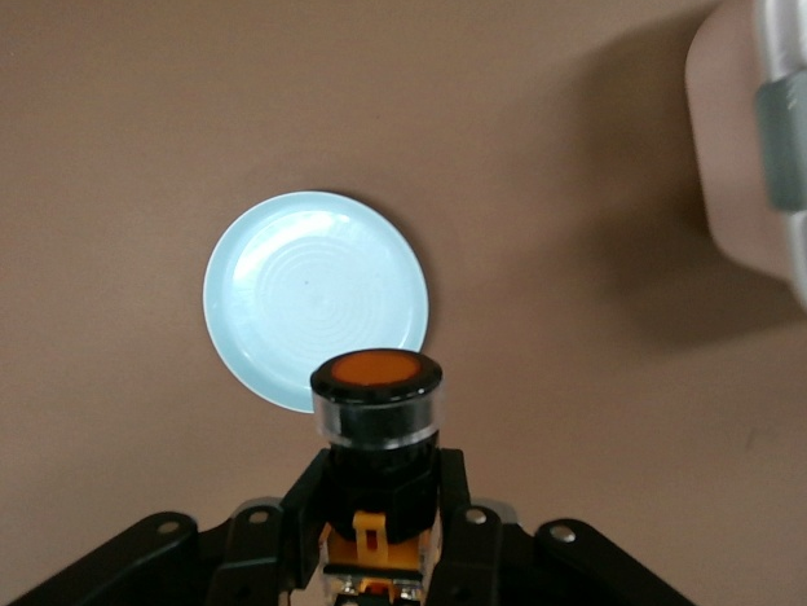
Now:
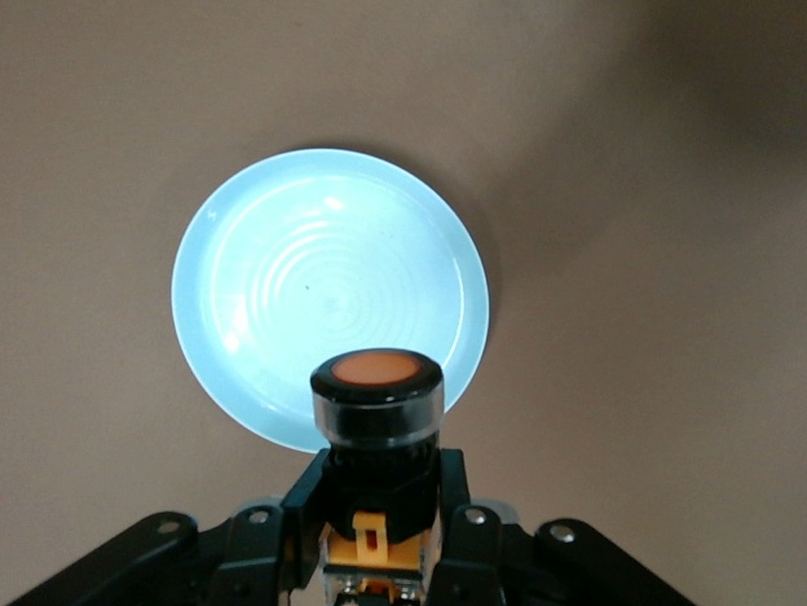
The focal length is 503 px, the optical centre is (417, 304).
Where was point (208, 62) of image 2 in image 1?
[309, 113]
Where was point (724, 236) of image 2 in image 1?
[591, 369]
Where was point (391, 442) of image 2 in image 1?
moved
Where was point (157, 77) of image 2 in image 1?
[271, 106]
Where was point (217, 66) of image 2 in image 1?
[313, 118]
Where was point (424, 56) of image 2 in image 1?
[447, 172]
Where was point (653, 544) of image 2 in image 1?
hidden
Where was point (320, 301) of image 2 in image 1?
[310, 295]
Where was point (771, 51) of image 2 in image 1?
[659, 266]
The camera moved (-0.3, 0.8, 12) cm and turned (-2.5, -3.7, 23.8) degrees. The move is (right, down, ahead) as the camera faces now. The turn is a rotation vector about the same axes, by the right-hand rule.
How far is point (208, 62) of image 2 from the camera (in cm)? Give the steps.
In image 1: (309, 113)
Lens distortion: small
Corrected for the turn = (309, 113) rotated by (2.5, 3.7, -23.8) degrees = (268, 145)
Disparity in y = 145 − 62 = 83 px
Pixels from centre = 145 − 304 = -159 px
Depth = (focal length × move down − pixels from centre × move ahead) ÷ disparity = (503 × 0.8 − (-159) × 12) ÷ 83 = (402.4 − (-1908)) ÷ 83 = 2310.4 ÷ 83 = 27.8 cm
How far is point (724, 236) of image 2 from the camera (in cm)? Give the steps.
In image 1: (591, 369)
Lens distortion: small
Corrected for the turn = (591, 369) rotated by (2.5, 3.7, -23.8) degrees = (634, 265)
Disparity in x = 634 − 724 = -90 px
Pixels from centre = 634 − 417 = 217 px
Depth = (focal length × move right − pixels from centre × move ahead) ÷ disparity = (503 × (-0.3) − 217 × 12) ÷ (-90) = (-150.9 − 2604) ÷ (-90) = -2754.9 ÷ (-90) = 30.6 cm
